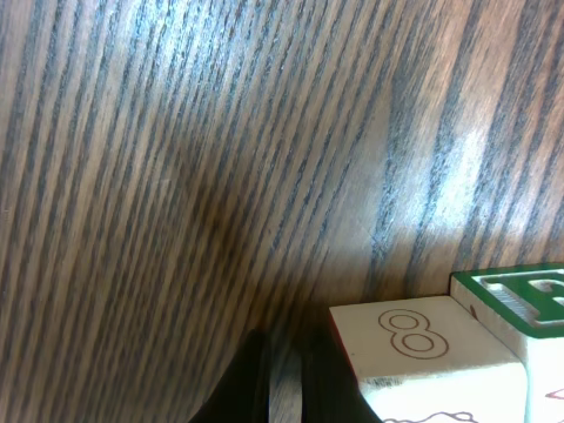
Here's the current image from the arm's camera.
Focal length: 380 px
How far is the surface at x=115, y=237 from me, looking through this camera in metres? roughly 0.087 metres
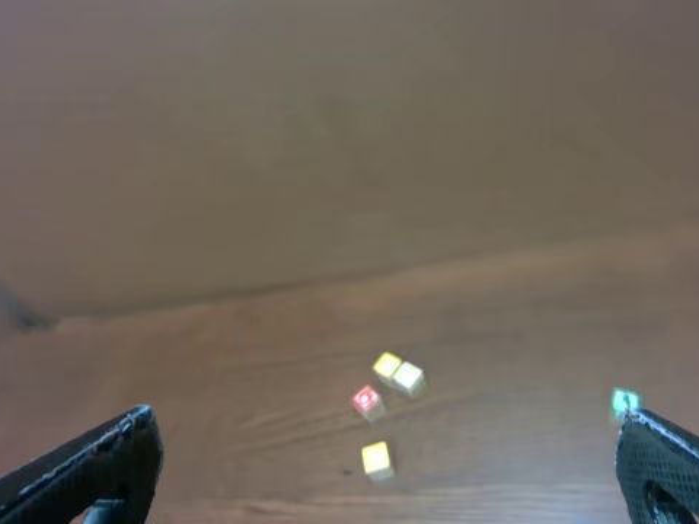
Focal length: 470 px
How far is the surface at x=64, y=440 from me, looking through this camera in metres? roughly 0.813 metres
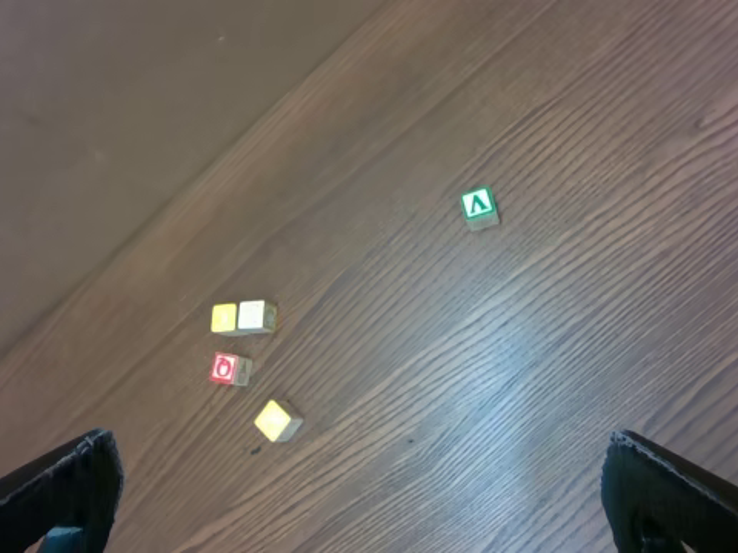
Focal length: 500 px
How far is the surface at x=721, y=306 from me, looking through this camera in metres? roughly 0.409 metres
